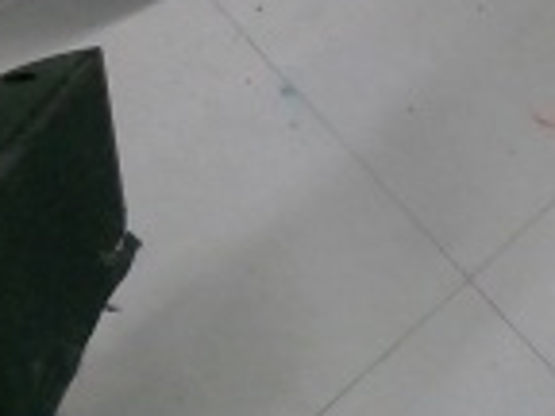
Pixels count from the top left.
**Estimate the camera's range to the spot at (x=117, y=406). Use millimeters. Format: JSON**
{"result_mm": 131}

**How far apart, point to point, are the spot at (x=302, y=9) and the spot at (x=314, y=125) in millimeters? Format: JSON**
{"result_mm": 27}

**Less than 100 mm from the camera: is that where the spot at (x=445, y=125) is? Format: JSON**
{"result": false}

